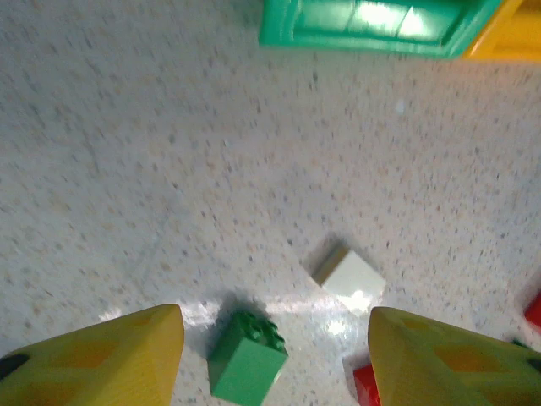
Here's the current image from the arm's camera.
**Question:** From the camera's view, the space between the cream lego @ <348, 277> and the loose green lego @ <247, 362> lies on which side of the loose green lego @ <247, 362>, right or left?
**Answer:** right

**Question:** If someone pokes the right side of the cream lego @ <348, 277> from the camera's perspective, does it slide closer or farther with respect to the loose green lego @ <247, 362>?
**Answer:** closer

